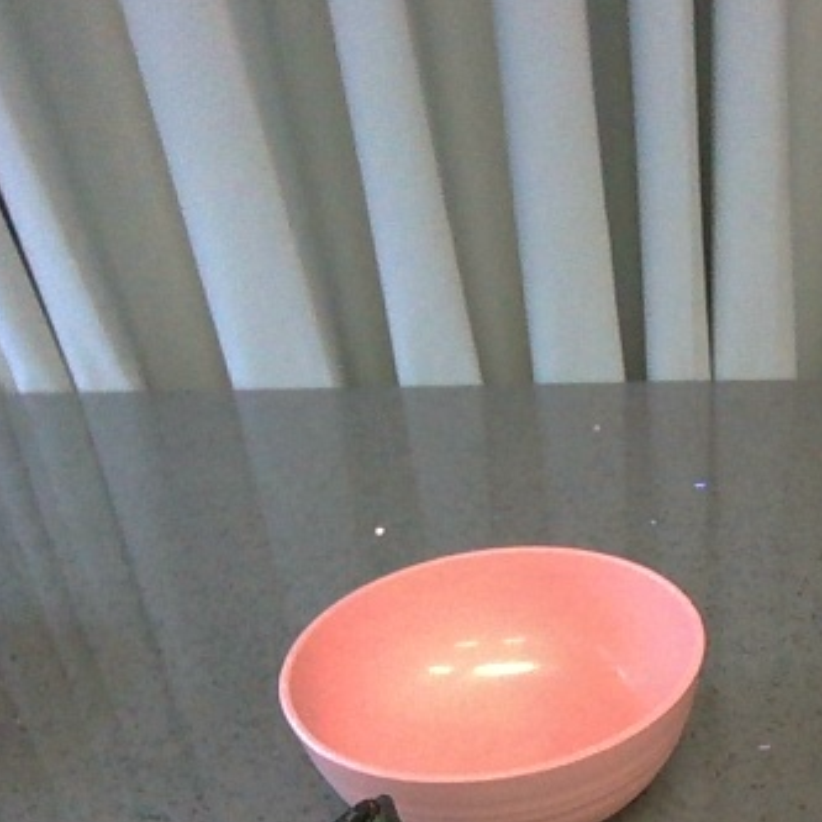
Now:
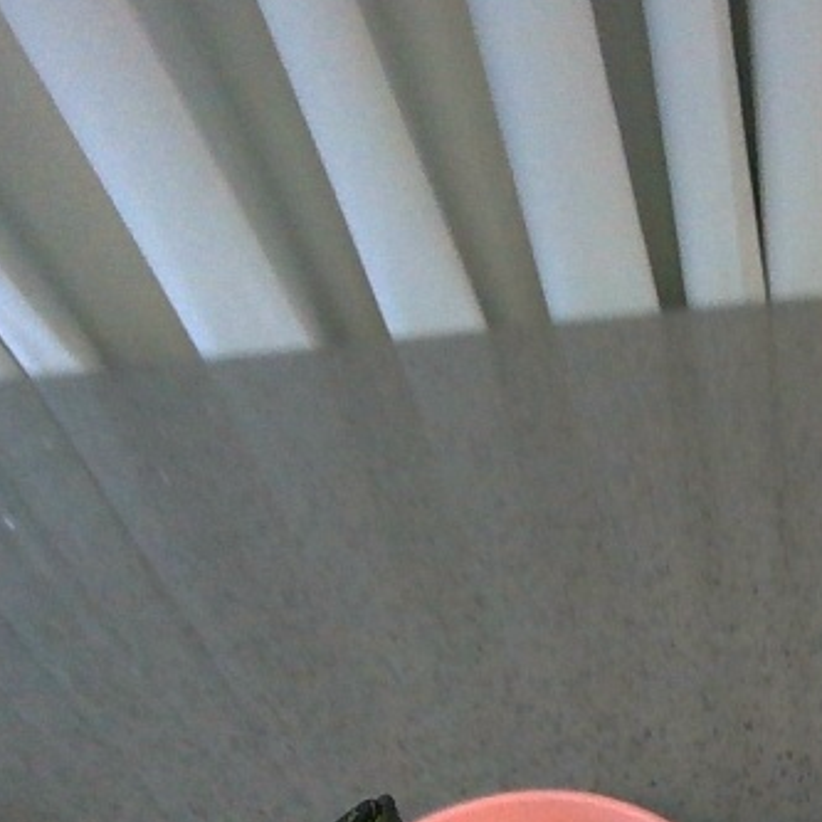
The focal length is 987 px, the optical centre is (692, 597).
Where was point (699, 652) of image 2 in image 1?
[646, 557]
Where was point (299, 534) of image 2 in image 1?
[315, 489]
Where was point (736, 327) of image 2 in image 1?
[686, 392]
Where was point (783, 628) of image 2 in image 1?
[713, 547]
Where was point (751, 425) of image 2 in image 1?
[694, 445]
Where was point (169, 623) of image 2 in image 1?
[199, 533]
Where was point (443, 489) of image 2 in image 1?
[439, 469]
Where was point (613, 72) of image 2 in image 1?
[608, 190]
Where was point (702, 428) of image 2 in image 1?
[654, 444]
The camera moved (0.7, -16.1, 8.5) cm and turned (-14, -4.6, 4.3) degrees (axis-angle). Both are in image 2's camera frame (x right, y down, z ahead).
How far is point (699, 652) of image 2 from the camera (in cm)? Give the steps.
In image 1: (646, 557)
Lens distortion: small
Without the rotation = (646, 557) rotated by (14, 4.6, -4.3) degrees = (713, 309)
Disparity in y = 309 − 652 = -343 px
Pixels from centre = 309 − 597 = -288 px
Depth = (focal length × move down − pixels from centre × move ahead) ÷ disparity = (987 × (-16.1) − (-288) × 8.5) ÷ (-343) = (-15890.7 − (-2448)) ÷ (-343) = -13442.7 ÷ (-343) = 39.2 cm
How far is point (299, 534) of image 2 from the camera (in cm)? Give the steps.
In image 1: (315, 489)
Lens distortion: small
Without the rotation = (315, 489) rotated by (14, 4.6, -4.3) degrees = (369, 267)
Disparity in y = 267 − 534 = -267 px
Pixels from centre = 267 − 597 = -330 px
Depth = (focal length × move down − pixels from centre × move ahead) ÷ disparity = (987 × (-16.1) − (-330) × 8.5) ÷ (-267) = (-15890.7 − (-2805)) ÷ (-267) = -13085.7 ÷ (-267) = 49.0 cm
